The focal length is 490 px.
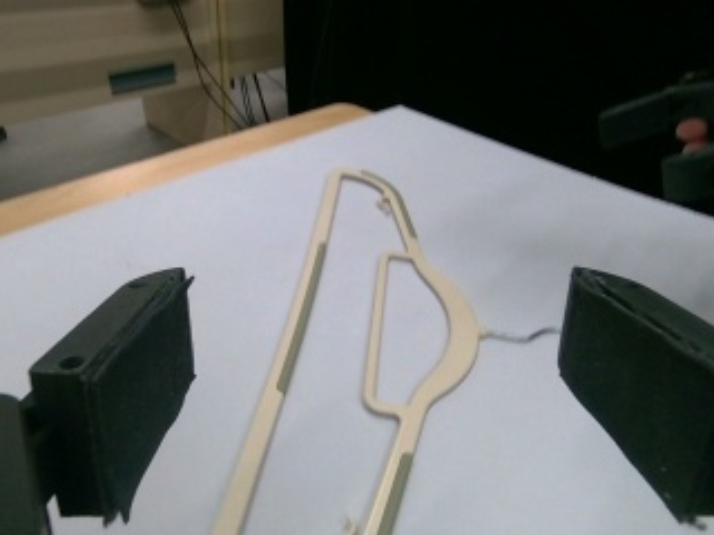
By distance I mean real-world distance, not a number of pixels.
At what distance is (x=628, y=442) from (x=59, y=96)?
1.537 metres

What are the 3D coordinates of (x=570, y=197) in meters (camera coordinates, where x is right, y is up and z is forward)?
(0.211, 0.070, 0.495)

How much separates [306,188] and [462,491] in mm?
308

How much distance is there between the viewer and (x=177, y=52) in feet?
4.711

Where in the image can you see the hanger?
(442, 324)

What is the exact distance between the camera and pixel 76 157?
67.98 inches

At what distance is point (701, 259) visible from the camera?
1.389 ft

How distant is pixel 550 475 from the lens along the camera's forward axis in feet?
0.818

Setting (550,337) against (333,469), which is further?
(550,337)

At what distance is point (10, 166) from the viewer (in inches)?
64.32

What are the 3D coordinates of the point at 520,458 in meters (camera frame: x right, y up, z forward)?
(0.084, -0.099, 0.256)

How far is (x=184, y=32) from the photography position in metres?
1.416

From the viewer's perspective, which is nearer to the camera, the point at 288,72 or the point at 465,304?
the point at 465,304

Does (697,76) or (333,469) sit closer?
(333,469)

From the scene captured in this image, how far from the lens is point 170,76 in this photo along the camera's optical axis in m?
1.458

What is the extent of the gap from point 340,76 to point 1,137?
4.510ft

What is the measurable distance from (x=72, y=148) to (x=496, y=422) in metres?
1.979

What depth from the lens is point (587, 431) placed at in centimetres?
27.3
